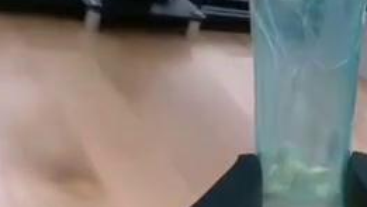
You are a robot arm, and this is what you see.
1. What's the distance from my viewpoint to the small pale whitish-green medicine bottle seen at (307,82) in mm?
around 95mm
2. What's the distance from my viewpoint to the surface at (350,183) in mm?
around 91mm
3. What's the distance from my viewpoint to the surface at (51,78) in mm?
around 360mm
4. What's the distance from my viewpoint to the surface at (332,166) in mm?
around 98mm
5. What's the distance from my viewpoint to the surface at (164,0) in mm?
around 495mm
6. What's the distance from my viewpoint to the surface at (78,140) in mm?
around 302mm
